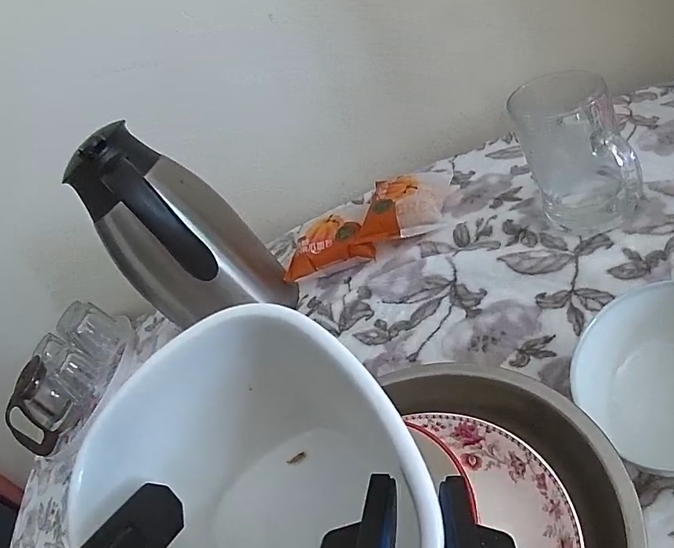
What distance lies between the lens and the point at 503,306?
34.7 centimetres

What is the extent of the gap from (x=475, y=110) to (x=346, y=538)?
0.554 m

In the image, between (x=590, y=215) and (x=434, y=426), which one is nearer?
(x=434, y=426)

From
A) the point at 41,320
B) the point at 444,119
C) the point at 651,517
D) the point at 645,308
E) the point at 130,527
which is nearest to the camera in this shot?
the point at 130,527

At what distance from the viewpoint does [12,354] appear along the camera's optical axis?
0.880 m

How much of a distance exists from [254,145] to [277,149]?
0.030m

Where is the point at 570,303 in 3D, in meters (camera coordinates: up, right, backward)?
(-0.017, 0.165, -0.314)

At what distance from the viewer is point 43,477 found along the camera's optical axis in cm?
62.7

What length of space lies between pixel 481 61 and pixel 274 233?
1.169 feet

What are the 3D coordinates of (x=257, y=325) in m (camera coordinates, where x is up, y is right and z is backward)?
(-0.014, -0.023, -0.137)

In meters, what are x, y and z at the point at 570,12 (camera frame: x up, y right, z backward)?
(0.320, 0.249, -0.454)

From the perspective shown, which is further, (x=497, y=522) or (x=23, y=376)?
(x=23, y=376)

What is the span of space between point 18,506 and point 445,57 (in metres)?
1.801

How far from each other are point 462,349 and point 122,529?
27.7 cm

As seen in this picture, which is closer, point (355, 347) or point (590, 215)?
point (590, 215)

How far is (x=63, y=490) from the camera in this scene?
558 mm

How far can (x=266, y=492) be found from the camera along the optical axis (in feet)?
0.533

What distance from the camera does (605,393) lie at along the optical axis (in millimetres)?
223

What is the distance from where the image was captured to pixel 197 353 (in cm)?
14.4

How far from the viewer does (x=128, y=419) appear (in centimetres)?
14.2

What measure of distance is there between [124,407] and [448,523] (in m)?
0.108

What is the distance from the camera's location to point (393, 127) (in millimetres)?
573

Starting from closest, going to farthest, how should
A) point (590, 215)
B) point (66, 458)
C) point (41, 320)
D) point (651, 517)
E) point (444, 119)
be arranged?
point (651, 517) → point (590, 215) → point (444, 119) → point (66, 458) → point (41, 320)
